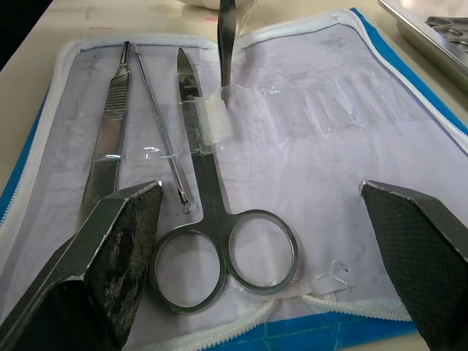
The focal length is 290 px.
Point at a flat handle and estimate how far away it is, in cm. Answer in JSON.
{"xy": [106, 146], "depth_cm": 11.4}
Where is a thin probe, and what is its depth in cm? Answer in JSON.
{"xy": [160, 123], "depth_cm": 12.4}
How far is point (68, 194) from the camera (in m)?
0.100
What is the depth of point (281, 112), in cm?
12.8
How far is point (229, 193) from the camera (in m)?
0.105
